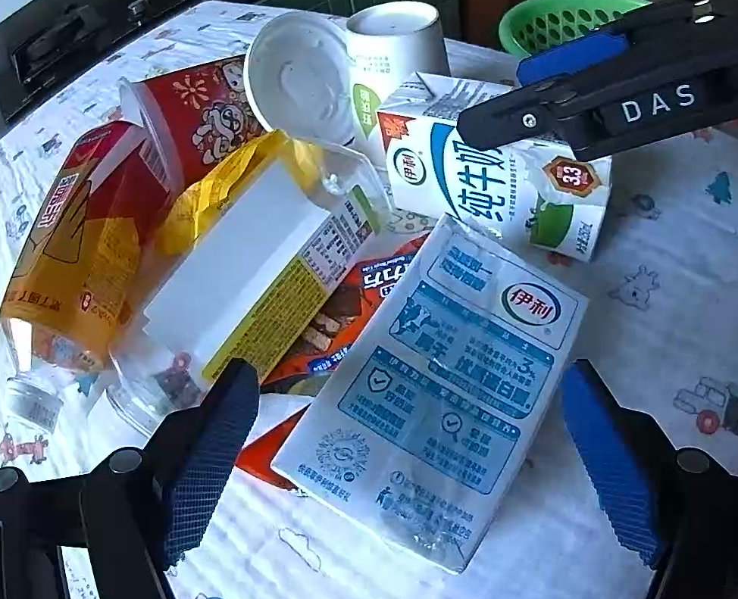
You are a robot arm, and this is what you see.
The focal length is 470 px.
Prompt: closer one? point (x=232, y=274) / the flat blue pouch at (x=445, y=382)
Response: I'd say the flat blue pouch at (x=445, y=382).

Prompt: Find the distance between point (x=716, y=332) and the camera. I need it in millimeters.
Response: Approximately 172 mm.

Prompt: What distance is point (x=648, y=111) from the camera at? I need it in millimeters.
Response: 101 mm or so.

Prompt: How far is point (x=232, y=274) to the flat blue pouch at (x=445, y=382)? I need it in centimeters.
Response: I get 11.0 cm.

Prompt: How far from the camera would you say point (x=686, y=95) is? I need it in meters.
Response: I'd estimate 0.091 m.

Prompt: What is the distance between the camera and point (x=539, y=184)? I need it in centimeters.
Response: The depth is 18.8 cm.

